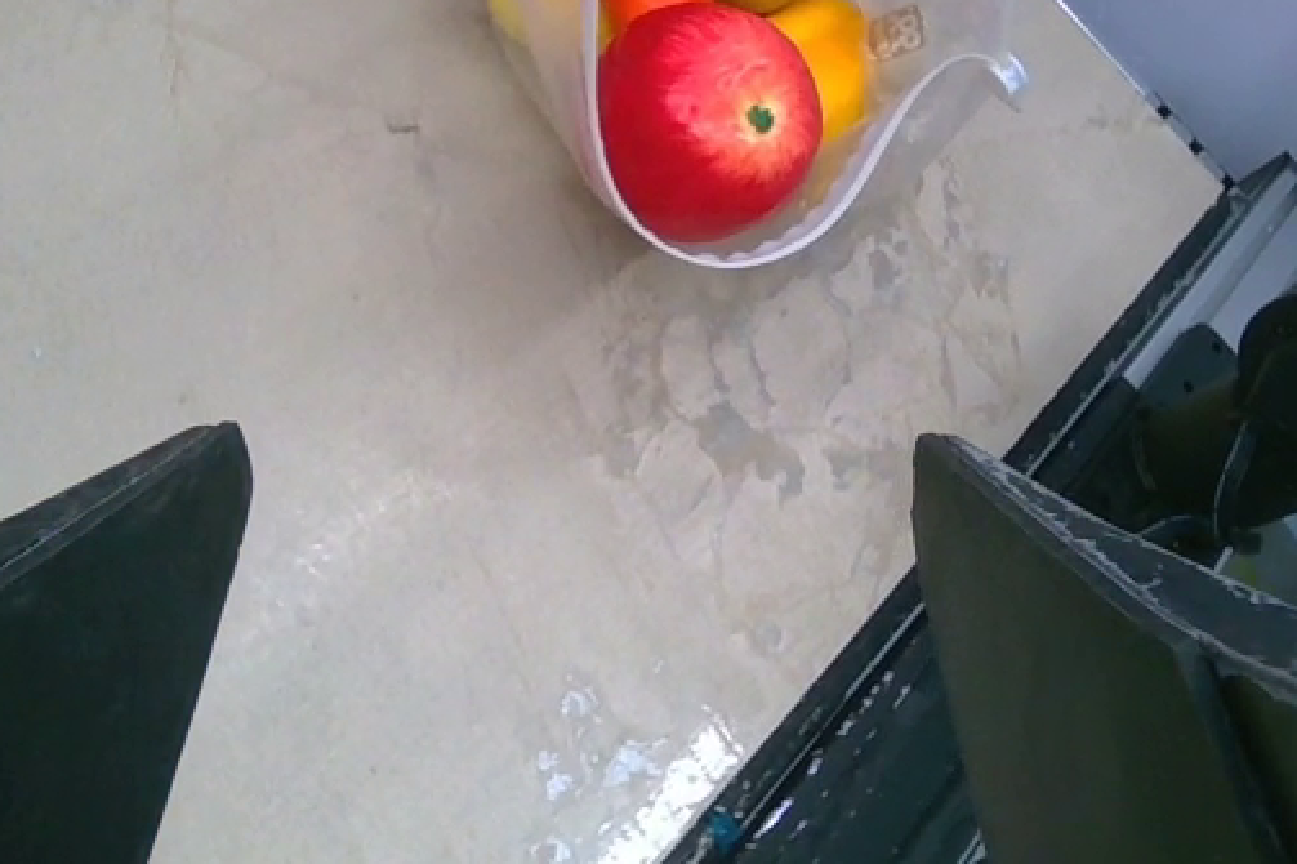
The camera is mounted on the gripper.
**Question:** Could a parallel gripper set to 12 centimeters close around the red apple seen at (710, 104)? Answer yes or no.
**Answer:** yes

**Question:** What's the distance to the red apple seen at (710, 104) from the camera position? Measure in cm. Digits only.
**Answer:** 33.7

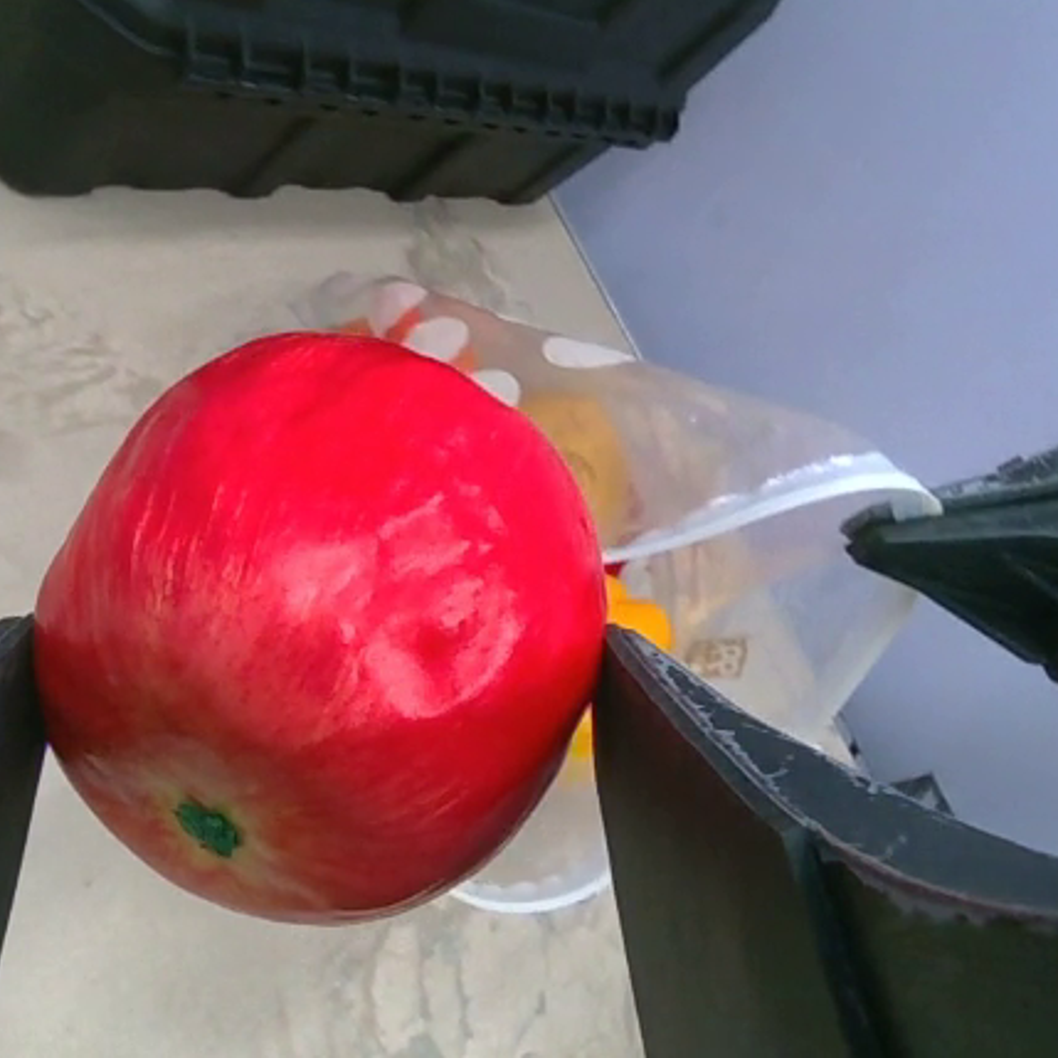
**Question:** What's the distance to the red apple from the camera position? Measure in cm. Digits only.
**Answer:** 11.5

